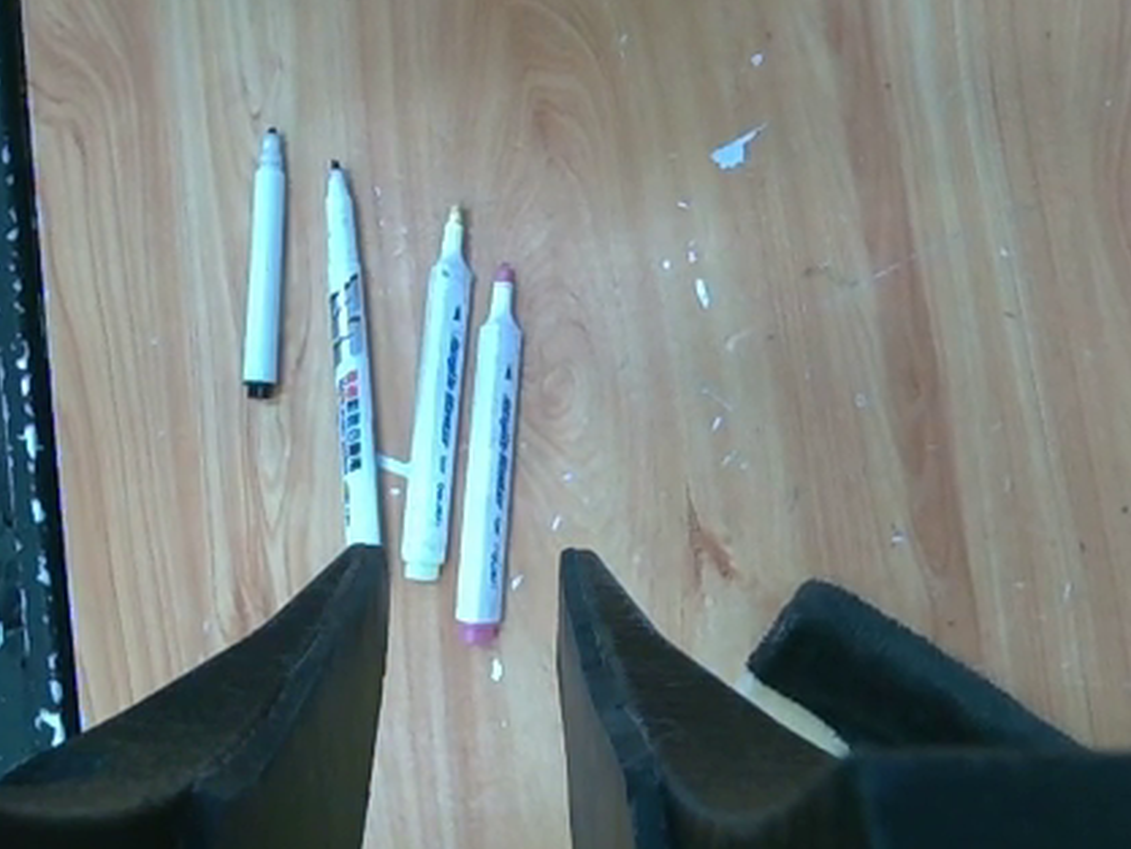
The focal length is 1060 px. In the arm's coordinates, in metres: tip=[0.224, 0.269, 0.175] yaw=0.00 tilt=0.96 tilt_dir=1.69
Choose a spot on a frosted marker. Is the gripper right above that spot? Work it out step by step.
Frosted marker: at (448, 283)
Going straight down, the gripper lands at: (582, 549)
Offset right in the image ≈ -0.038 m
Offset up in the image ≈ 0.078 m
Image right, in the arm's axes = (cos(yaw), sin(yaw)) = (cos(0.00), sin(0.00)) = (1.000, 0.000)
Image up, in the arm's axes = (-sin(yaw), cos(yaw)) = (0.000, 1.000)
Move = offset right × image right + offset up × image up = -0.038 × (1.000, 0.000) + 0.078 × (0.000, 1.000) = (-0.038, 0.078) m
Target = tip + move = (0.224, 0.269) + (-0.038, 0.078) = (0.186, 0.347) m
Length of the move = √((-0.038)² + 0.078²) = 0.087 m
Lined up (within 0.02 m)? 0.087 ≥ 0.02, so no
